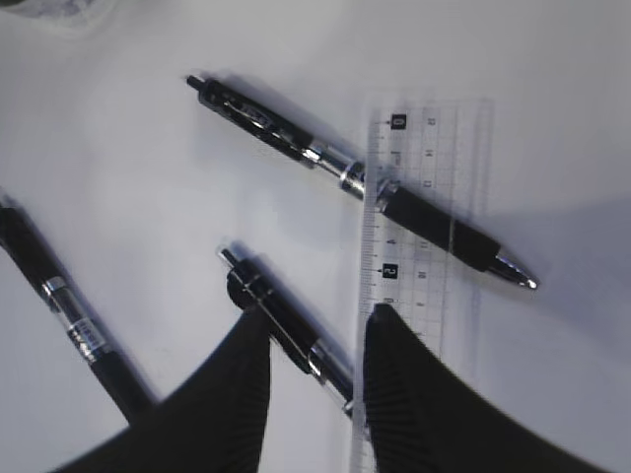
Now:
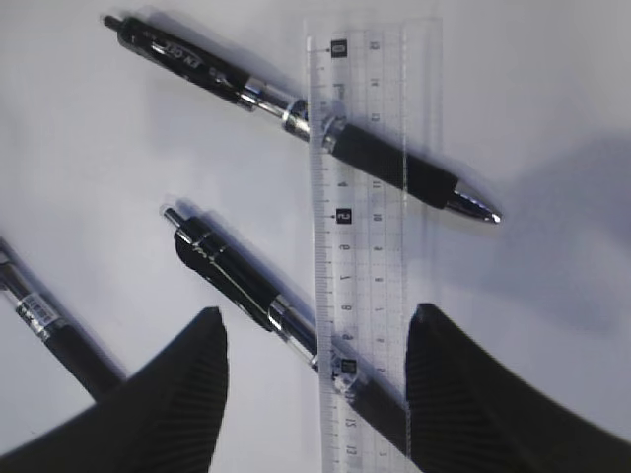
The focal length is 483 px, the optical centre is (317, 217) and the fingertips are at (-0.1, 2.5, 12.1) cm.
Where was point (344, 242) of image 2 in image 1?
[388, 295]
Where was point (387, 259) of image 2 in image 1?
[429, 315]
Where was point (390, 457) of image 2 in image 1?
out of view
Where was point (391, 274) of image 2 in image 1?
[431, 329]
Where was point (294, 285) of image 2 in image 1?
[334, 332]
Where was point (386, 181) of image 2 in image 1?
[433, 242]
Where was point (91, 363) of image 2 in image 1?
[130, 388]
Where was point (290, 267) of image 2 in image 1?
[332, 315]
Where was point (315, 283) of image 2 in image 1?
[357, 332]
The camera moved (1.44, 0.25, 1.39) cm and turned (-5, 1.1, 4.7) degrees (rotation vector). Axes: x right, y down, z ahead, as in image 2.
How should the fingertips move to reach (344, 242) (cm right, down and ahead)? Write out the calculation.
Same point in image 1: (388, 295)
Lens distortion: small
With the camera's turn undone = (388, 295) rotated by (5, -1.1, -4.7) degrees = (382, 247)
Shift in x = 382 - 344 = 38 px
Pixels from centre = 382 - 317 = 65 px
Depth = (focal length × move right - pixels from centre × move ahead) / shift = (483 × 1.44 - 65 × 1.39) / 38 = (695.52 - 90.35) / 38 = 605.17 / 38 = 15.9 cm
Right of the camera = (x - centre x) × depth / focal length = (344 - 317) × 15.9 / 483 = 0.9 cm
Down from the camera = (y - centre y) × depth / focal length = (242 - 217) × 15.9 / 483 = 0.8 cm
Offset = (right, down, depth) - fingertips = (0.9, 0.8, 15.9) - (-0.1, 2.5, 12.1) = (1.0, -1.7, 3.8) cm
Between the fingers? no
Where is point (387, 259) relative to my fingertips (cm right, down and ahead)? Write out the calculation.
Same point in image 1: (429, 315)
Lens distortion: small
With the camera's turn undone = (429, 315) rotated by (5, -1.1, -4.7) degrees = (424, 263)
Shift in x = 424 - 387 = 37 px
Pixels from centre = 424 - 317 = 107 px
Depth = (focal length × move right - pixels from centre × move ahead) / shift = (483 × 1.44 - 107 × 1.39) / 37 = (695.52 - 148.73) / 37 = 546.79 / 37 = 14.8 cm
Right of the camera = (x - centre x) × depth / focal length = (387 - 317) × 14.8 / 483 = 2.1 cm
Down from the camera = (y - centre y) × depth / focal length = (259 - 217) × 14.8 / 483 = 1.3 cm
Offset = (right, down, depth) - fingertips = (2.1, 1.3, 14.8) - (-0.1, 2.5, 12.1) = (2.2, -1.2, 2.7) cm
Between the fingers? no
